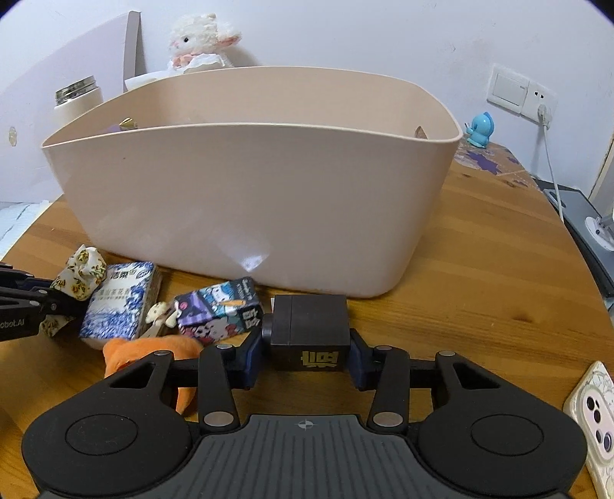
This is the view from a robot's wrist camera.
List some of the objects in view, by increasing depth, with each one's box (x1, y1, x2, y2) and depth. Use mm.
- large beige plastic bin: [43, 67, 462, 297], 115 mm
- orange plush toy: [103, 335, 202, 414], 118 mm
- blue and white box: [79, 262, 161, 349], 154 mm
- colorful cartoon box: [175, 277, 262, 345], 155 mm
- small animal figurine: [140, 302, 178, 338], 158 mm
- white plush toy: [145, 302, 178, 329], 159 mm
- blue toy figurine: [465, 112, 494, 148], 399 mm

